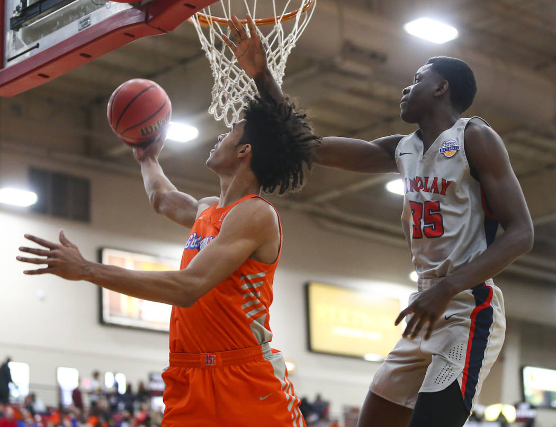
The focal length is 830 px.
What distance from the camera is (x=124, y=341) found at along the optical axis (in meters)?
14.4

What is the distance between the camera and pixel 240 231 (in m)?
3.01

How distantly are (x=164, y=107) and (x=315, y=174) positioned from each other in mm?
13050

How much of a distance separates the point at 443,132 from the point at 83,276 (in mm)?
1532

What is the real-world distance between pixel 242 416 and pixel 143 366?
11.8 meters

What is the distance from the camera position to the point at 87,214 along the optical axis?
14.6 meters

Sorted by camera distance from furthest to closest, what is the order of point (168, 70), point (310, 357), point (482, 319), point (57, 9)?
1. point (310, 357)
2. point (168, 70)
3. point (57, 9)
4. point (482, 319)

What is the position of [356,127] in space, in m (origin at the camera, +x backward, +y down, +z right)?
(-15.48, -1.61, 1.47)

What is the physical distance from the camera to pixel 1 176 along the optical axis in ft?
44.8

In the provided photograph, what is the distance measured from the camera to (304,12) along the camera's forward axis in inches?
195

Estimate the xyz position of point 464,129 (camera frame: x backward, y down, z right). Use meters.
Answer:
(-3.19, -0.32, 0.72)

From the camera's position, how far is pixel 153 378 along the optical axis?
1416 centimetres

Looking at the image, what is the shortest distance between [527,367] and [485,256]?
1924cm

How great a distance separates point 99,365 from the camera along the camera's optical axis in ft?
45.7

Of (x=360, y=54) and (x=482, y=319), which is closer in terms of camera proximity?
(x=482, y=319)

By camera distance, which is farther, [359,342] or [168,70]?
[359,342]

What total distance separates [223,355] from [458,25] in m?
9.84

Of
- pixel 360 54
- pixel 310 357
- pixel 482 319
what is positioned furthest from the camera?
pixel 310 357

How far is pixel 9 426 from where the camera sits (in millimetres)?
9164

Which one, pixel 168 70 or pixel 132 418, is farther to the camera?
pixel 168 70

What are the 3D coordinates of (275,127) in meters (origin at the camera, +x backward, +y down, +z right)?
(-3.36, -0.35, -0.01)

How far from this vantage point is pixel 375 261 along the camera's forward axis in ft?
62.5

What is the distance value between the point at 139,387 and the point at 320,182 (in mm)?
6105
